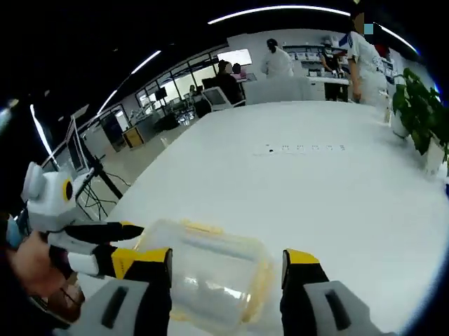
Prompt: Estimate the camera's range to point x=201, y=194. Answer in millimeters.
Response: 334 millimeters

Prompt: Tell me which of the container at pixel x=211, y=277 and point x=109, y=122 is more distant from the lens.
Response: point x=109, y=122

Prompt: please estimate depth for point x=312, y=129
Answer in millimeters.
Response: 415 millimeters

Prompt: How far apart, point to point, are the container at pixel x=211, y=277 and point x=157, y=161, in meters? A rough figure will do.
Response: 0.54 meters

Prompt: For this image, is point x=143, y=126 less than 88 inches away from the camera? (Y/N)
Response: N

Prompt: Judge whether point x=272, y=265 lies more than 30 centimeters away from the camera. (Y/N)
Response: N

